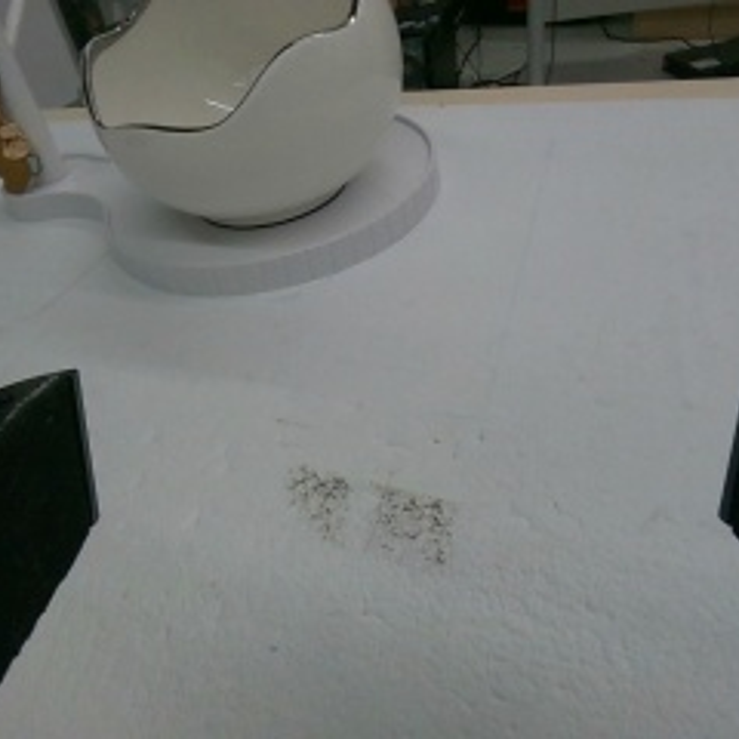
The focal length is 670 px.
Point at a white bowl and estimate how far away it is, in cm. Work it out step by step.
Location: (247, 161)
Edges: (90, 112), (392, 112)
Size in the image = 392 - 90 = 302 px
True size: about 12.4 cm
Depth = focal length * true size / size in the image = 670 * 12.4 / 302 = 27.5 cm
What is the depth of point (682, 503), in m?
0.17
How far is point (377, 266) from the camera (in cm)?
28.2
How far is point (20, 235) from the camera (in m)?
0.37
